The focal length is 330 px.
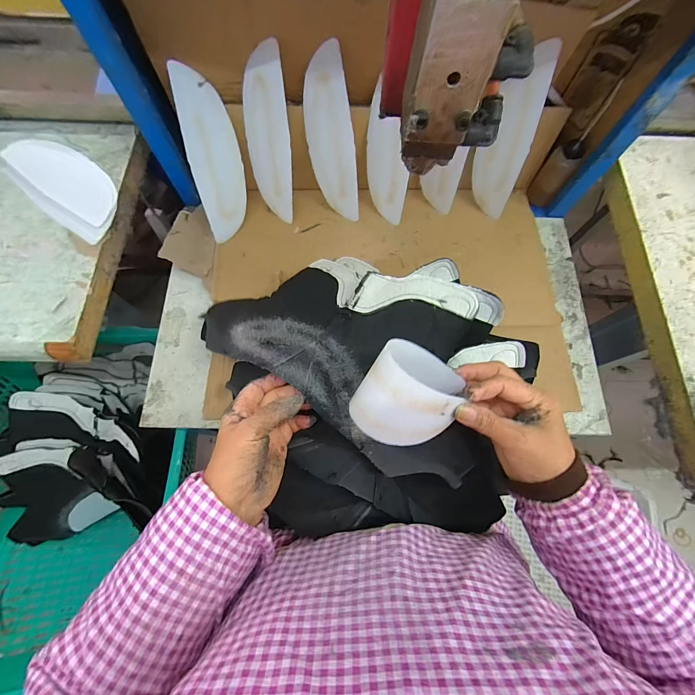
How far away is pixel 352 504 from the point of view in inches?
14.22

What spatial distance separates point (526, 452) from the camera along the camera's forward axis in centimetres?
26.8

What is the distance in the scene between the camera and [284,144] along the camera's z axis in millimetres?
472

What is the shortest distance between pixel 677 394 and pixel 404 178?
470mm

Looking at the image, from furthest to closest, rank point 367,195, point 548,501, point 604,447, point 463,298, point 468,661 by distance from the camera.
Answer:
point 604,447, point 367,195, point 463,298, point 548,501, point 468,661

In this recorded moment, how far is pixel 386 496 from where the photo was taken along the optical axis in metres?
0.352

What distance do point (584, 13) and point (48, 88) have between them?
0.795m

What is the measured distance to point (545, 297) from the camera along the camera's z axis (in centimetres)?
51.8

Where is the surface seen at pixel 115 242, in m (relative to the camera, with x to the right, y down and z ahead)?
(-0.350, -0.158, 0.496)

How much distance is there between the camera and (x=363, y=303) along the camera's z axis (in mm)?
381

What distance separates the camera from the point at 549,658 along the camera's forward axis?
191 millimetres

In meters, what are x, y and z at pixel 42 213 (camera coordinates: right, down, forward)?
(-0.455, -0.200, 0.491)

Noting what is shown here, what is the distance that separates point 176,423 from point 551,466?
44.1 centimetres

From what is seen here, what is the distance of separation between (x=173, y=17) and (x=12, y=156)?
1.200 feet

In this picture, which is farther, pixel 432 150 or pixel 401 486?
pixel 401 486

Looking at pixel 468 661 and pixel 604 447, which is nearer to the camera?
pixel 468 661

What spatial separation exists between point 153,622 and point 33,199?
59.6 cm

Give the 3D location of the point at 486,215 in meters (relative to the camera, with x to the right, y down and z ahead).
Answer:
(0.235, -0.224, 0.559)

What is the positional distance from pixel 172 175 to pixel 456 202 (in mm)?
459

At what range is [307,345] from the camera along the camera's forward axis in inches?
14.03

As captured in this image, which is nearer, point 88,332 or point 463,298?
point 463,298

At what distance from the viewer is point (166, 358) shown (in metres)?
0.482

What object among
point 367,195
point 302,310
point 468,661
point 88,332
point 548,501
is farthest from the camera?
point 367,195
